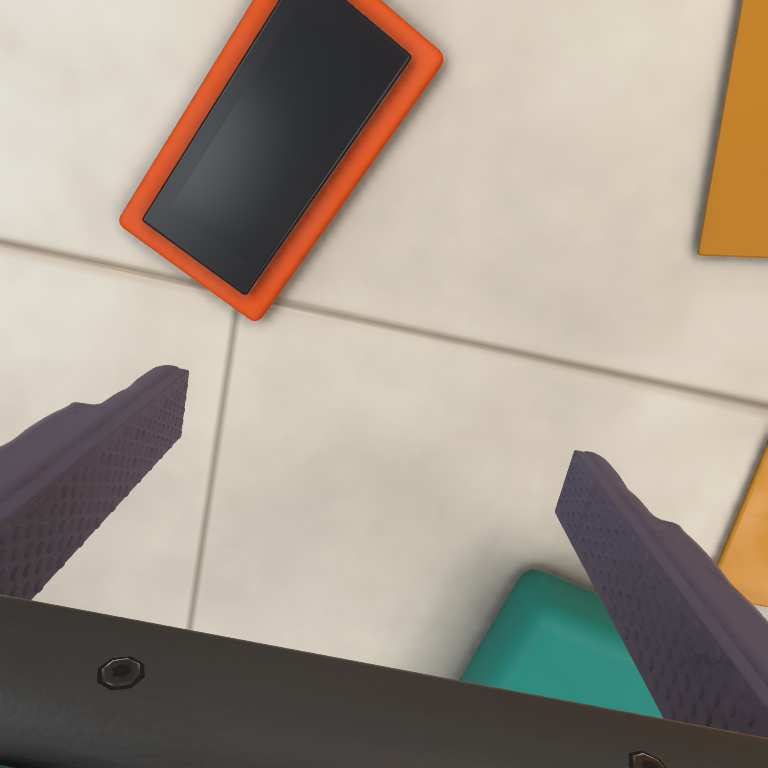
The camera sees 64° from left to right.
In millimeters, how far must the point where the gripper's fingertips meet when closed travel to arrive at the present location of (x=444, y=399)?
140

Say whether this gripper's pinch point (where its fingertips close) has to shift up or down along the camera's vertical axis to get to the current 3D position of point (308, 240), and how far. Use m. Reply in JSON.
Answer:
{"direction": "up", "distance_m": 0.092}

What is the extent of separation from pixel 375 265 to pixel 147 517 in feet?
0.654

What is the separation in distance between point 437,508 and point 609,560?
20.1 centimetres

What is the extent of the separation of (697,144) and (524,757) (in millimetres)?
317

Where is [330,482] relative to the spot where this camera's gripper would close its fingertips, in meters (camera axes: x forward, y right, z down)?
(0.150, -0.029, 0.037)

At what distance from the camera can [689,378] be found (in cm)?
33.7

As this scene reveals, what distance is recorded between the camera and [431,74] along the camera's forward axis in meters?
0.289

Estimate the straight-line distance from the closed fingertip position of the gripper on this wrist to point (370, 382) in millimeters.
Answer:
134

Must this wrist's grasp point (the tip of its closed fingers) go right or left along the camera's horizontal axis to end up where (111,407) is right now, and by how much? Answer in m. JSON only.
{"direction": "left", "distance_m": 0.067}

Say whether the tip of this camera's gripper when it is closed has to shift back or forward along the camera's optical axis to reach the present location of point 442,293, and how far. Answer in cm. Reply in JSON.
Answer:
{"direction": "forward", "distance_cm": 11.9}

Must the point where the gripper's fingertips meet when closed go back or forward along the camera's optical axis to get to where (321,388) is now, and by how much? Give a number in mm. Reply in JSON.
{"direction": "forward", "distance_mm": 134}

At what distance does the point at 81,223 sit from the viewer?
0.319m

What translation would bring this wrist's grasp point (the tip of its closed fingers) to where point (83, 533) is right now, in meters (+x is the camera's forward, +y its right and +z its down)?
(-0.067, -0.066, 0.014)

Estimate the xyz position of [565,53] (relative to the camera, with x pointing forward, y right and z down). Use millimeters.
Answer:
(293, 86, -157)

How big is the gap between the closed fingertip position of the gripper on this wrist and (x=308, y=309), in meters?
0.141

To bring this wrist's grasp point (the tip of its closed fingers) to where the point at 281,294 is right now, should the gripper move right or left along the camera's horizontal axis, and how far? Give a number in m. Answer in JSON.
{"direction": "left", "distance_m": 0.052}

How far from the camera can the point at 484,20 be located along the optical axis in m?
0.290

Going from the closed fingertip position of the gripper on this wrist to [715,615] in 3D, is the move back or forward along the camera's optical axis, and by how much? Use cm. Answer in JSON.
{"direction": "back", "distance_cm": 8.4}

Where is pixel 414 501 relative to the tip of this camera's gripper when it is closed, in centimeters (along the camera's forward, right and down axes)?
(15.2, 2.0, 4.9)
